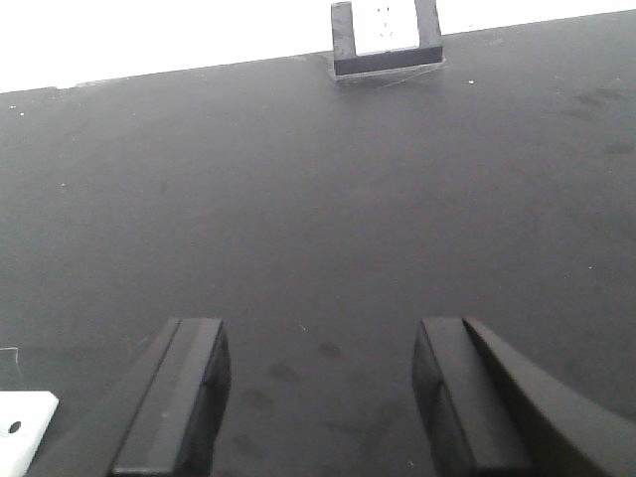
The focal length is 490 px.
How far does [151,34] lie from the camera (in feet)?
2.435

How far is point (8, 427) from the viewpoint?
13.10 inches

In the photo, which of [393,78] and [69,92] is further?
[69,92]

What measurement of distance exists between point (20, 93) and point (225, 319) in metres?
0.632

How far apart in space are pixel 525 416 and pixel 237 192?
462mm

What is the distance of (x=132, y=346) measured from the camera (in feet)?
1.277

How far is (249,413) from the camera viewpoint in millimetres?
333

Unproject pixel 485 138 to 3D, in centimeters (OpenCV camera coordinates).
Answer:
(17.7, -9.0, 52.6)

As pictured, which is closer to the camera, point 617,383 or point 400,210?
point 617,383

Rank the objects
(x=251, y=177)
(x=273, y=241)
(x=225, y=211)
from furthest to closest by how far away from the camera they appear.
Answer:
(x=251, y=177) → (x=225, y=211) → (x=273, y=241)

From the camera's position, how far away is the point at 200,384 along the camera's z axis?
3.61 inches

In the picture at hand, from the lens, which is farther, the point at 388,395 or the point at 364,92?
the point at 364,92

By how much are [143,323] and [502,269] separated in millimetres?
292

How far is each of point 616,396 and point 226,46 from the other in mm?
669

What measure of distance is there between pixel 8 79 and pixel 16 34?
3.27 inches

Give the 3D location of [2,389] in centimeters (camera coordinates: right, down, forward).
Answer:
(-24.1, 12.7, 37.7)

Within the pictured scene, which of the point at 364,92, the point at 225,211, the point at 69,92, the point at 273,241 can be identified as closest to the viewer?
the point at 273,241

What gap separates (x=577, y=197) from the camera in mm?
440

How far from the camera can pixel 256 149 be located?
57.8 cm

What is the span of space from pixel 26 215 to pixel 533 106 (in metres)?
0.575

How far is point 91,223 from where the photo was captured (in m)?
0.517

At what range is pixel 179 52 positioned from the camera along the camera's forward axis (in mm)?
761

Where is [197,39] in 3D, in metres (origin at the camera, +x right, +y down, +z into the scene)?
(-0.184, -0.278, 0.746)
